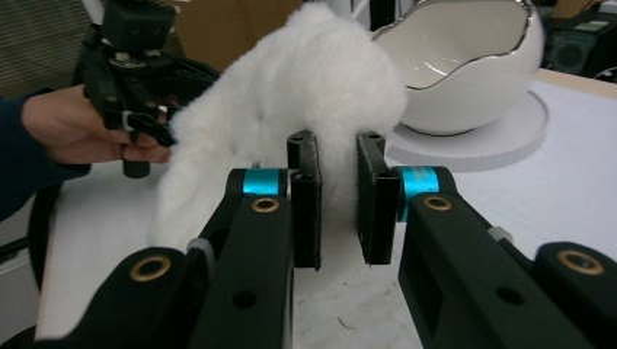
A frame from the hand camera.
Operator: camera to the surface at 528,117 distance pls
Measure in mm. Digits only.
Robot: 277
Operator: Is it the case that the surface at 169,80 is closer to the camera than the surface at 504,285? Write 1 for yes and 0 for no.
Robot: 0
Operator: Is the surface at 515,141 nearer than 600 millimetres to the camera or not? Write 1 for yes and 0 for no.
Robot: 1
Operator: Would the surface at 168,156 be more than 400 millimetres from the camera in this shot? Write 1 for yes and 0 for no.
Robot: 0
Operator: Camera-to-surface at 473,15 range in mm? Digits only.
Robot: 276
Operator: What is the distance between the camera and the surface at 120,128 in mm? Digits only.
Robot: 204
